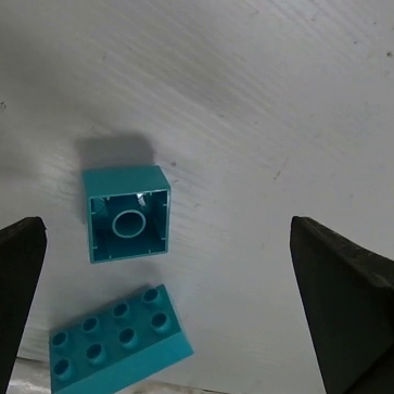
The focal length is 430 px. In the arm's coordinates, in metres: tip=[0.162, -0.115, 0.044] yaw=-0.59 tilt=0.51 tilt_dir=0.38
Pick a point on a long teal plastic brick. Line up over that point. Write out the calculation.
Long teal plastic brick: at (121, 346)
Where the gripper would land: (152, 201)
Error right in the picture ~ -0.018 m
Error up in the picture ~ -0.070 m
Picture right, in the arm's axes = (cos(yaw), sin(yaw)) = (cos(-0.59), sin(-0.59)) = (0.831, -0.556)
Picture up, in the arm's axes = (-sin(yaw), cos(yaw)) = (0.556, 0.831)
Move = error right * picture right + error up * picture up = -0.018 * (0.831, -0.556) + (-0.070) * (0.556, 0.831) = (-0.054, -0.048) m
Goal = tip + move = (0.162, -0.115) + (-0.054, -0.048) = (0.108, -0.163) m
Distance to move = sqrt((-0.054)**2 + (-0.048)**2) = 0.072 m
Lined up before moving (within 0.02 m)? 0.072 >= 0.02, so no
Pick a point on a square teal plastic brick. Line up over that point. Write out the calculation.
Square teal plastic brick: at (126, 214)
Where the gripper would land: (152, 201)
Error right in the picture ~ -0.009 m
Error up in the picture ~ -0.008 m
Picture right, in the arm's axes = (cos(yaw), sin(yaw)) = (cos(-0.59), sin(-0.59)) = (0.831, -0.556)
Picture up, in the arm's axes = (-sin(yaw), cos(yaw)) = (0.556, 0.831)
Move = error right * picture right + error up * picture up = -0.009 * (0.831, -0.556) + (-0.008) * (0.556, 0.831) = (-0.012, -0.002) m
Goal = tip + move = (0.162, -0.115) + (-0.012, -0.002) = (0.150, -0.117) m
Distance to move = sqrt((-0.012)**2 + (-0.002)**2) = 0.012 m
Lined up before moving (within 0.02 m)? 0.012 < 0.02, so yes
